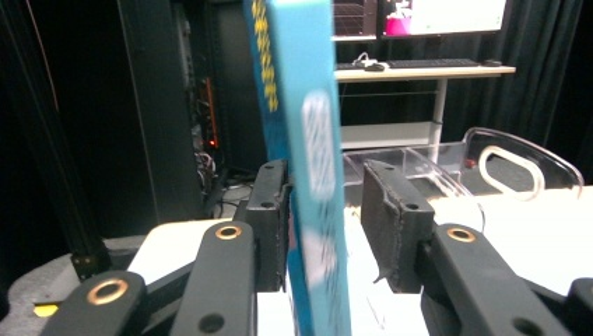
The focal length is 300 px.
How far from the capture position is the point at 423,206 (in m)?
0.076

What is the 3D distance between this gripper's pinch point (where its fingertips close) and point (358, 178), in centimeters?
25.4

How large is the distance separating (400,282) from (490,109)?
2539 millimetres

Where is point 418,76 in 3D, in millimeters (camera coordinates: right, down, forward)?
(589, -439, 1446)

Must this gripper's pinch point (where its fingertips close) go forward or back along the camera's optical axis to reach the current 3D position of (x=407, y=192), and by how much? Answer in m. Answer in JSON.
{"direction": "back", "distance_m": 0.029}

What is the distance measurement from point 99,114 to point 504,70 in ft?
5.916

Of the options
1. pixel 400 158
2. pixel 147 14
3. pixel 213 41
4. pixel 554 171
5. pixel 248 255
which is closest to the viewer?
pixel 248 255

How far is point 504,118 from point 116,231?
2571 millimetres

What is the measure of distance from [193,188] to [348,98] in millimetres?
1067

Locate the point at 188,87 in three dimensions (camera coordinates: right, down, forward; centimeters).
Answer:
(-63.0, -46.9, 176.3)

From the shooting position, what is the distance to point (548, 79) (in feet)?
7.013

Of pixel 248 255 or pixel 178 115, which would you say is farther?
pixel 178 115

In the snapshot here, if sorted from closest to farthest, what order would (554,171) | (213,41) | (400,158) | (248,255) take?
(248,255), (554,171), (400,158), (213,41)

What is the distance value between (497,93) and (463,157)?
220.3cm

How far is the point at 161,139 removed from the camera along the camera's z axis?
1366mm

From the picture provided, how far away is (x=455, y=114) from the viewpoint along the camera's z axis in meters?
2.098

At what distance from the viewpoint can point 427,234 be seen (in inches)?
2.97

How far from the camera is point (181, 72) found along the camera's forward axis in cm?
129.1

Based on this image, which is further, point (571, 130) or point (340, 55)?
point (340, 55)

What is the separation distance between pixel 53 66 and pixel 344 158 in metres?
1.219

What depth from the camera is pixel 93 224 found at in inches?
47.73

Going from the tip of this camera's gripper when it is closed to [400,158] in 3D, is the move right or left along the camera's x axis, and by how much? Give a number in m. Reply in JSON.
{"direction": "right", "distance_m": 0.113}

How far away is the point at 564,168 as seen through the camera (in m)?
0.253

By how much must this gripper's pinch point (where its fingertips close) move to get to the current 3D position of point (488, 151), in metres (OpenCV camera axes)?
(0.203, -0.024, 0.221)

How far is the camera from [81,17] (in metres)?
1.028

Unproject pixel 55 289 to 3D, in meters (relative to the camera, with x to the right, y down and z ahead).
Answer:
(-0.913, 0.460, 1.139)
